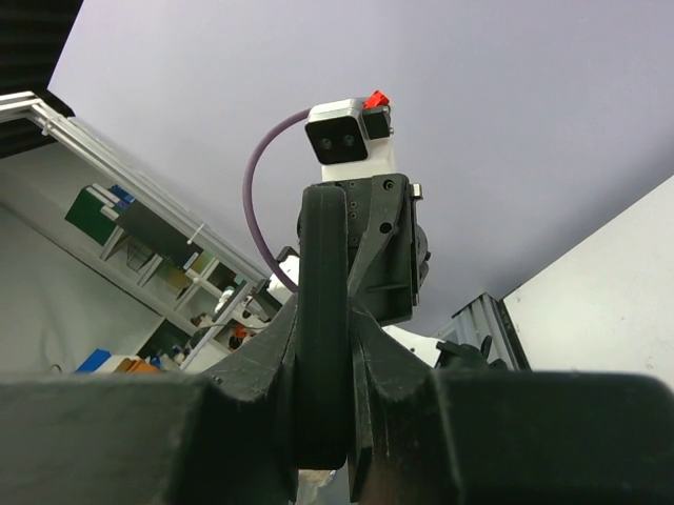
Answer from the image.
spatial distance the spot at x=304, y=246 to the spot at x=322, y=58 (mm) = 651
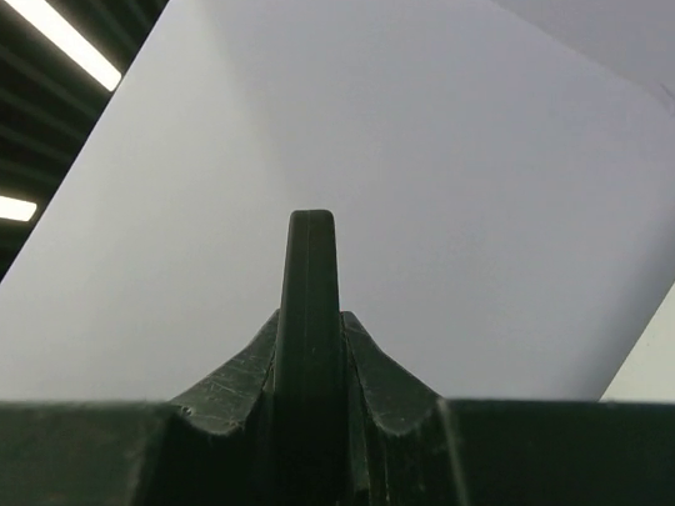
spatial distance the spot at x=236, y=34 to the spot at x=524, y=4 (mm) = 467
